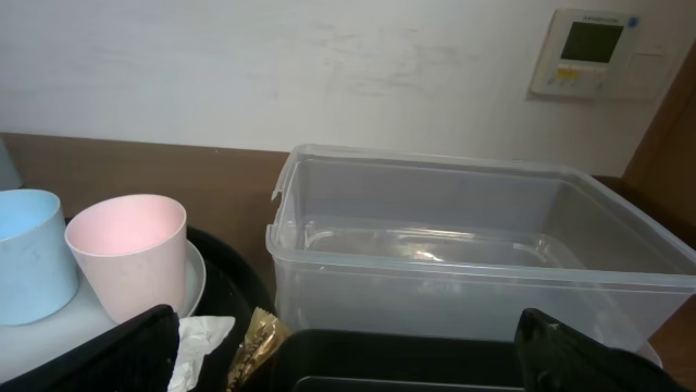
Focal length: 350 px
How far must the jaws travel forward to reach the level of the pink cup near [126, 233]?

Approximately 0.183 meters.

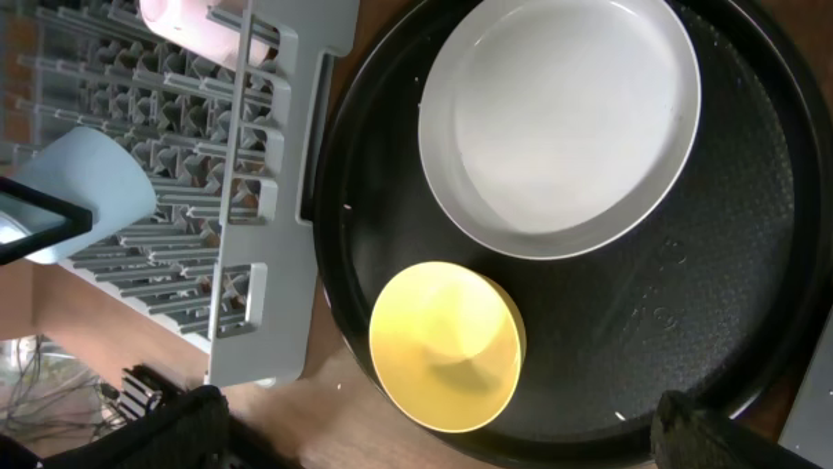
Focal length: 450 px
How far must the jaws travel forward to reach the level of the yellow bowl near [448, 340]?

Approximately 0.224 meters.

